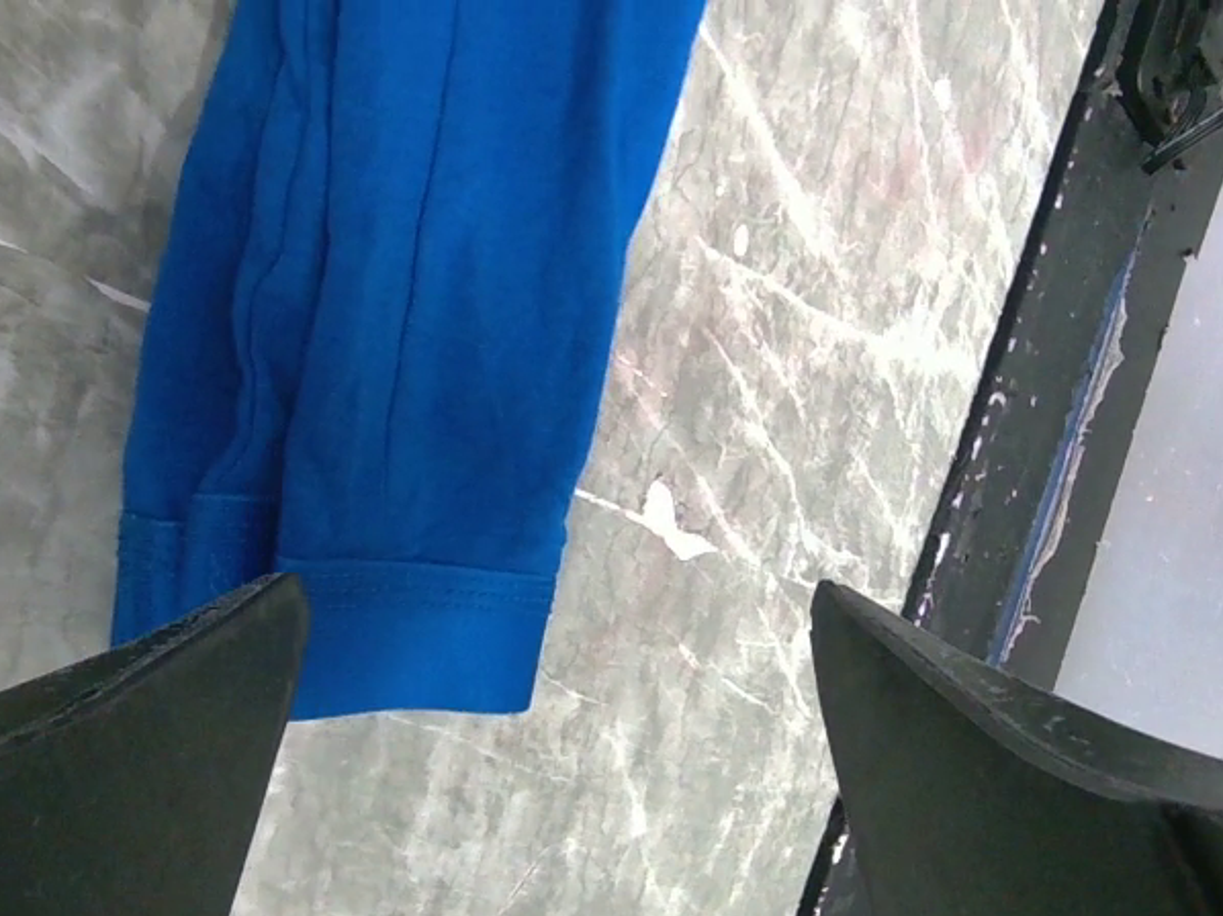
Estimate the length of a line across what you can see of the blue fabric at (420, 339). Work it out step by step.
Real size ≈ 8.8 cm
Edges: (161, 275), (601, 384)
Size in pixels = √((601 - 161)² + (384 - 275)²) = 453 px
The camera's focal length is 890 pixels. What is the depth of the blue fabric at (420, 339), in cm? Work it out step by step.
Depth = focal length × real size / size in pixels = 890 × 8.8 / 453 = 17.3 cm
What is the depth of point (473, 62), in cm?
17.3
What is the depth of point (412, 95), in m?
0.167
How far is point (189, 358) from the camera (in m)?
0.162
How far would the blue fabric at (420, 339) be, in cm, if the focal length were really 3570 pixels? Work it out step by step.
Depth = focal length × real size / size in pixels = 3570 × 8.8 / 453 = 69.4 cm
